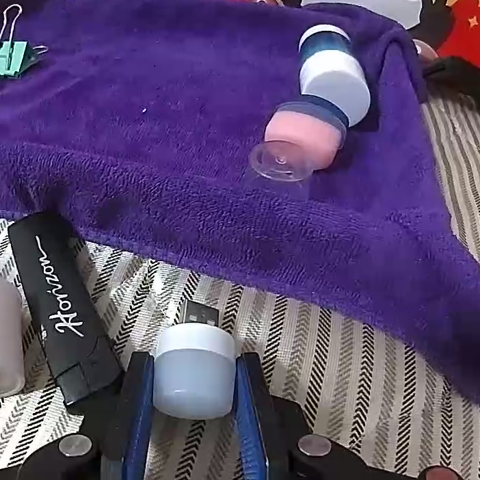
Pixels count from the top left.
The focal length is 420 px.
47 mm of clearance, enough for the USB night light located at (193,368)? Yes
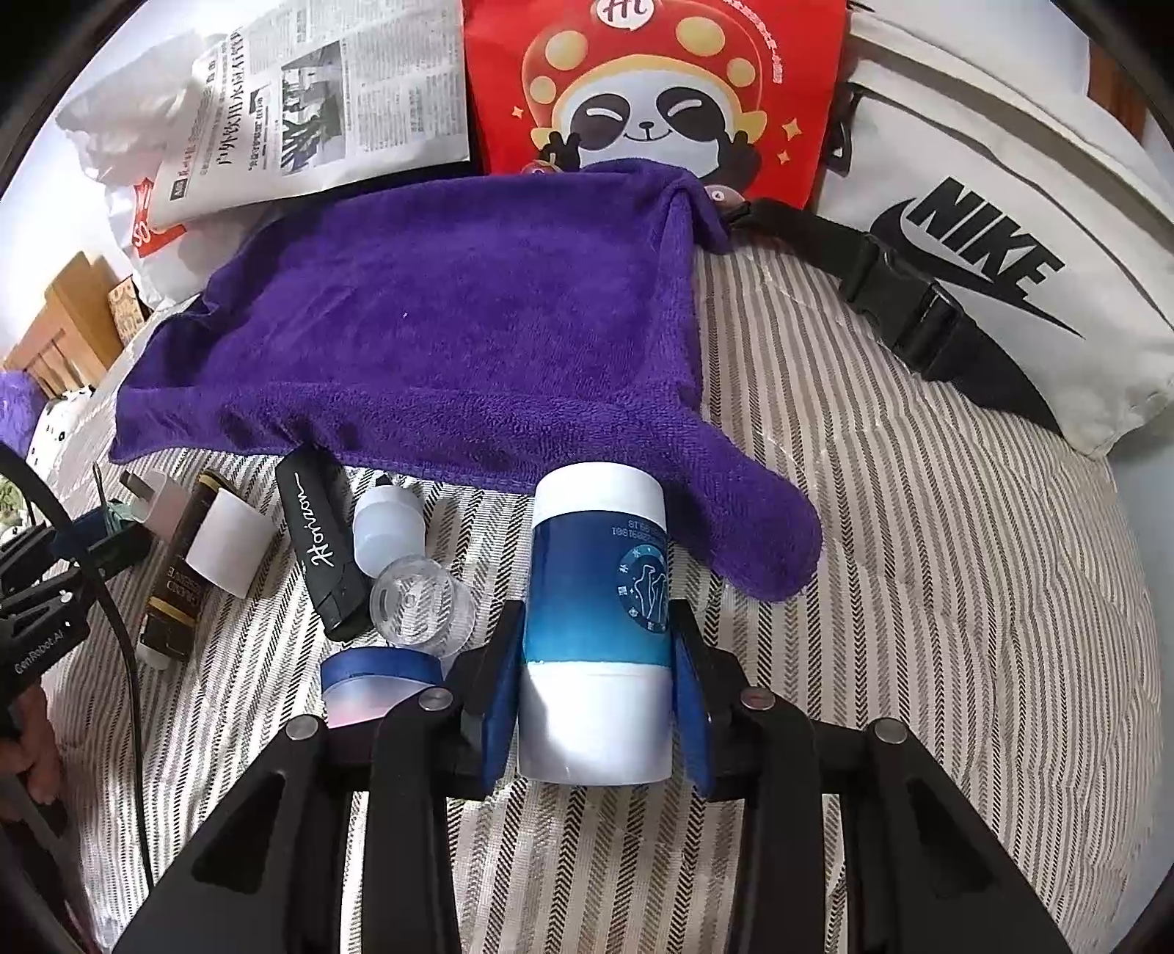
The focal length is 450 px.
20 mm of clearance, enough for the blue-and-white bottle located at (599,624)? No
